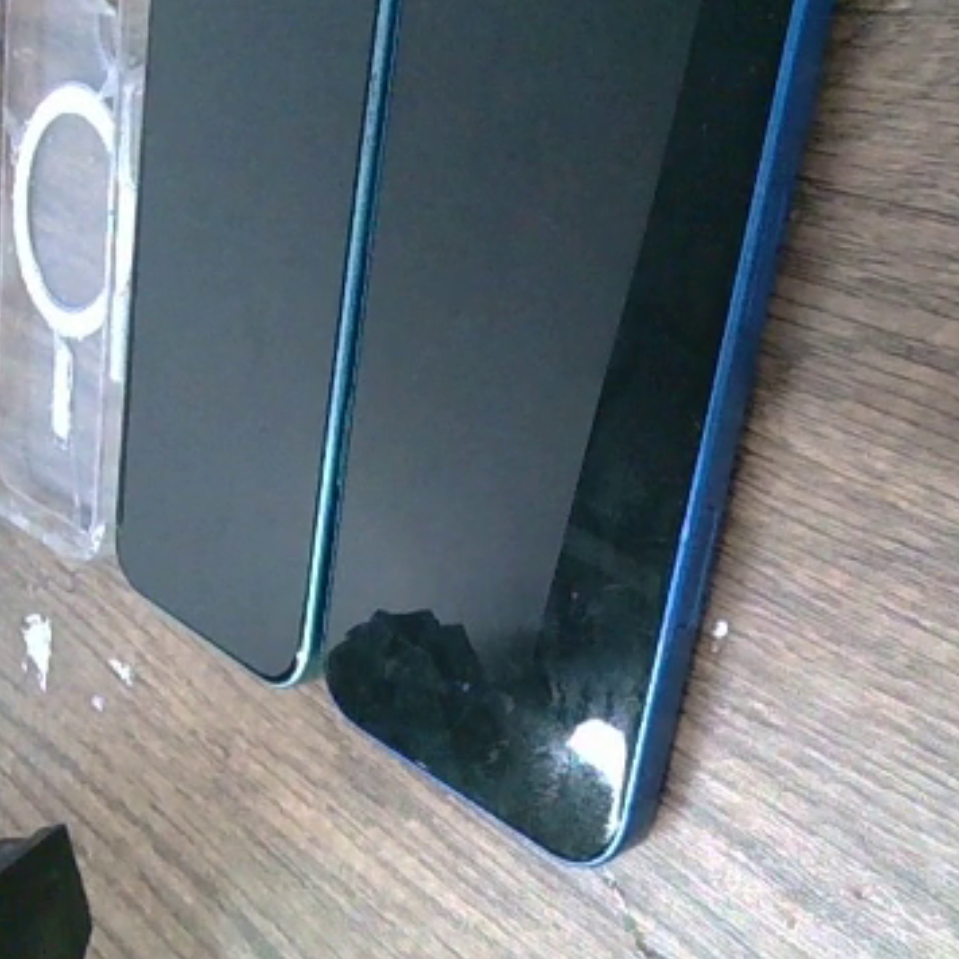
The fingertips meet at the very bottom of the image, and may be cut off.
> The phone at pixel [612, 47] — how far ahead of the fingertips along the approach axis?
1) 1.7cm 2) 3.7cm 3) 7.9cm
3
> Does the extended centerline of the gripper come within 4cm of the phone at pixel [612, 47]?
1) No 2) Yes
1
